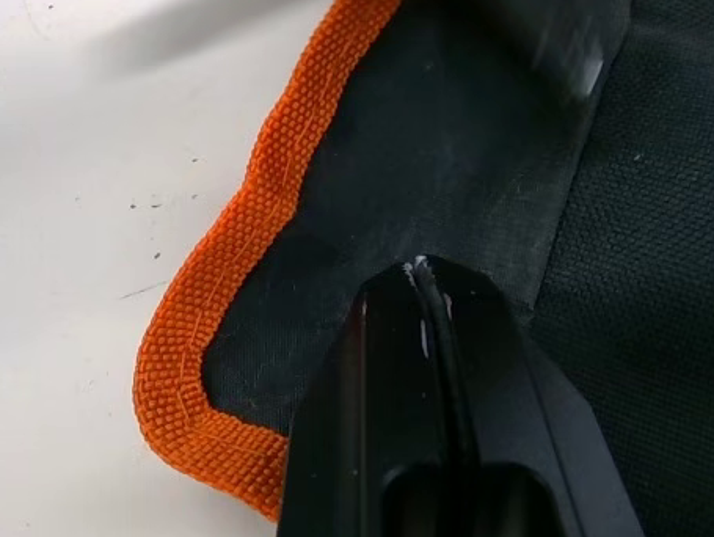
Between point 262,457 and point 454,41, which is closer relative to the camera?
point 262,457

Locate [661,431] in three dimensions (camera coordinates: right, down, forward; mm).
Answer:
(43, 23, 86)

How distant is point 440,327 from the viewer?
7.7cm

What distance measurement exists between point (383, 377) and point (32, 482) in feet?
0.228

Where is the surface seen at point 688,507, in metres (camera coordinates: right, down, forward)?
(0.045, 0.032, 0.083)

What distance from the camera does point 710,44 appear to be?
0.345 feet

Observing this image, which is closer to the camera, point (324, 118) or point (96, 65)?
point (324, 118)

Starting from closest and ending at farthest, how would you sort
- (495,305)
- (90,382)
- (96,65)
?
(495,305) → (90,382) → (96,65)

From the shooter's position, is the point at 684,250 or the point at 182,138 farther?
the point at 182,138

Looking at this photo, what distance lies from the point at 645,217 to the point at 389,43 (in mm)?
56

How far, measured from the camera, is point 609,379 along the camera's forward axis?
0.090 meters

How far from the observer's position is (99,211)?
0.118 meters

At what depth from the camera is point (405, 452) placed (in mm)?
59

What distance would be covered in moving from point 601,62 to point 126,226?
9.1cm

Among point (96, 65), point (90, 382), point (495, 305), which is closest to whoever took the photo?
point (495, 305)

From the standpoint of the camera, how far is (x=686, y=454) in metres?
0.085

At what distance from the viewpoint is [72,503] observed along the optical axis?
98 millimetres

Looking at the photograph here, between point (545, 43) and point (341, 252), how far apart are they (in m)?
0.046

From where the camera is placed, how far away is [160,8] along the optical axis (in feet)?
0.442

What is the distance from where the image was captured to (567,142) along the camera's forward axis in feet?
0.337

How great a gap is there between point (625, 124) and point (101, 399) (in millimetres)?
99

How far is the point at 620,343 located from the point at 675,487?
2.0 centimetres

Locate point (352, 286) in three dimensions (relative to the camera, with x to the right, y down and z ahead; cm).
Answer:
(-0.1, 0.3, 10.2)
